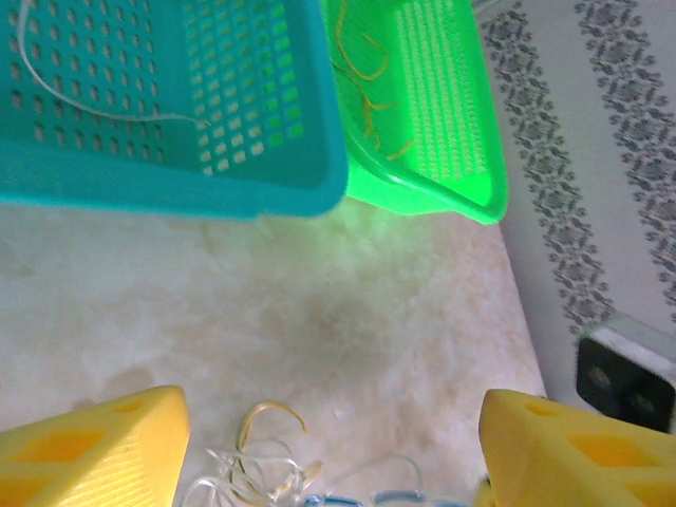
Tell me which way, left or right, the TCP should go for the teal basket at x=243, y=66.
Left, that's it.
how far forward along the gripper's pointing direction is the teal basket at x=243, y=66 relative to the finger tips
That'd be 19.7 cm.
